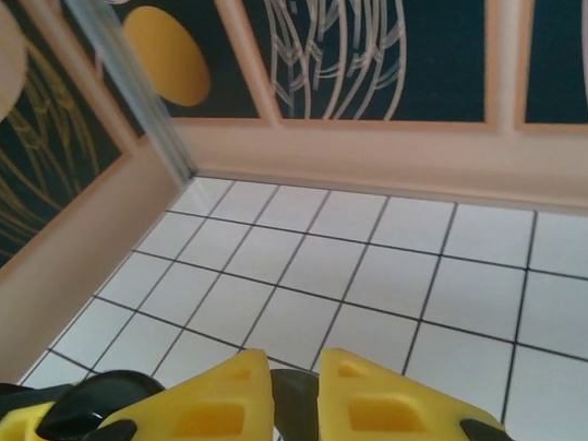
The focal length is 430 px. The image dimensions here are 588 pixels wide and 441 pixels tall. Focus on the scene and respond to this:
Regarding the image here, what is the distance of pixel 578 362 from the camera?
1.394 feet

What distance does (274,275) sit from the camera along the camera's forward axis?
0.620 metres

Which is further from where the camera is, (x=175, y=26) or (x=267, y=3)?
(x=175, y=26)

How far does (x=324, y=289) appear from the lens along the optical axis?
0.576m

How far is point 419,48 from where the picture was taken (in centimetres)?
51.7

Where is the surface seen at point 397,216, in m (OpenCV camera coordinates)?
(0.151, -0.006, 0.630)

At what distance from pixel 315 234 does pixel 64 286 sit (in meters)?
0.430

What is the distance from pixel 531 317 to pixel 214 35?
0.564 metres

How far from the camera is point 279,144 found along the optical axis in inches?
29.46

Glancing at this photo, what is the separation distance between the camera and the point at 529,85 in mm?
491

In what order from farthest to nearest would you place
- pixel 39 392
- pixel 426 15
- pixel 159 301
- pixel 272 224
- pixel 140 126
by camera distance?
pixel 140 126
pixel 272 224
pixel 159 301
pixel 426 15
pixel 39 392

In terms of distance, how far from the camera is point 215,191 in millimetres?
809

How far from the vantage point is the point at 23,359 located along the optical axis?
0.646 metres

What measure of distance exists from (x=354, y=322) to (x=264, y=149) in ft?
1.226

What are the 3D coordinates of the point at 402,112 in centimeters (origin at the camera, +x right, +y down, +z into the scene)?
(14.8, -14.8, 59.2)

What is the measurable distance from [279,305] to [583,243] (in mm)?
378

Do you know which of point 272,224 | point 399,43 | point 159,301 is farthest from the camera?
point 272,224

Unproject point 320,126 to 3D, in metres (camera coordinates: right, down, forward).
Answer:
(0.041, -0.148, 0.676)

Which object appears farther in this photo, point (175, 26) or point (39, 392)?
point (175, 26)

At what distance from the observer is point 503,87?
506 millimetres

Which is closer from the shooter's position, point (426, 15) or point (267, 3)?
point (426, 15)

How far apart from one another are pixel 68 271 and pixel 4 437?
626 mm

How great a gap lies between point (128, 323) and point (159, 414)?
2.048 feet
